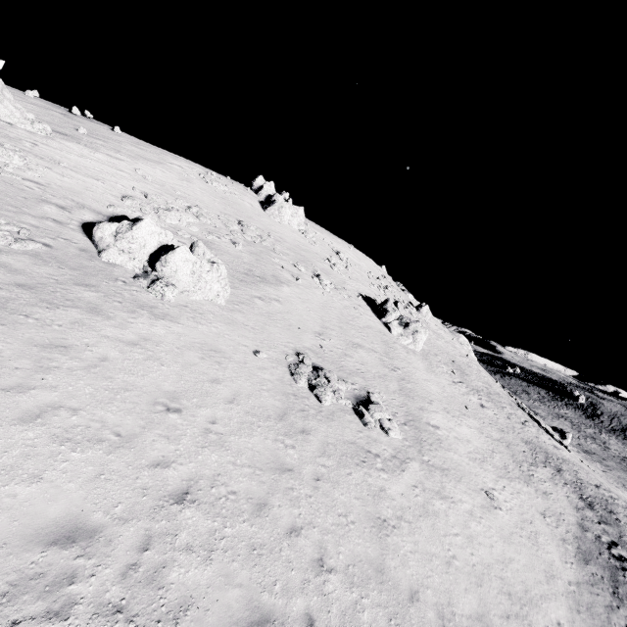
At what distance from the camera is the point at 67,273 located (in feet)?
42.8

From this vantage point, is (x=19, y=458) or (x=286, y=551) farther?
(x=286, y=551)

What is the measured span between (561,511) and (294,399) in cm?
1900

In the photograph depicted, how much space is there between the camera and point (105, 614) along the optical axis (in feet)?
18.4

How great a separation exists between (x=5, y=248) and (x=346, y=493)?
16.2 meters

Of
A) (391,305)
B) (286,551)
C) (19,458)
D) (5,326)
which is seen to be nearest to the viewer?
(19,458)

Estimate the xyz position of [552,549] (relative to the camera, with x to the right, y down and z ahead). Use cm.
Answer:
(1191, 1176, 1565)

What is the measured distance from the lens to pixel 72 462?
7.41 metres

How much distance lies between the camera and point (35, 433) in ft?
24.6

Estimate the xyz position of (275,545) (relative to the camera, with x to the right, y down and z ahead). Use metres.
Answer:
(-1.00, 6.15, 8.32)

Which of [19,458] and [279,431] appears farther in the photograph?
[279,431]

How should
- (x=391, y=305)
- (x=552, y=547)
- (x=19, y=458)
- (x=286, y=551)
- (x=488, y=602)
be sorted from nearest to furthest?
(x=19, y=458) < (x=286, y=551) < (x=488, y=602) < (x=552, y=547) < (x=391, y=305)

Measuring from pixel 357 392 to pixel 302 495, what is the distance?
8763 millimetres

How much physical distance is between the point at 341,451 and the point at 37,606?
981cm

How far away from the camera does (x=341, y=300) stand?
104ft

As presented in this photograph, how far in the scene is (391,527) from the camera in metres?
11.1

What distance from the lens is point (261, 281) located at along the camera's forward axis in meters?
23.8

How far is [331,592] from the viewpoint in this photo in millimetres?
8078

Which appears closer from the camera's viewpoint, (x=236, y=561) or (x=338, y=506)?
(x=236, y=561)

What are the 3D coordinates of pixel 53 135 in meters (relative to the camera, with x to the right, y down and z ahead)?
(-20.94, -14.31, 25.23)

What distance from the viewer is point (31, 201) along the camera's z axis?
1619 centimetres

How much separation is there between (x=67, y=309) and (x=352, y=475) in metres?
12.4

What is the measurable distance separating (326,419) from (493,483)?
11.8 m
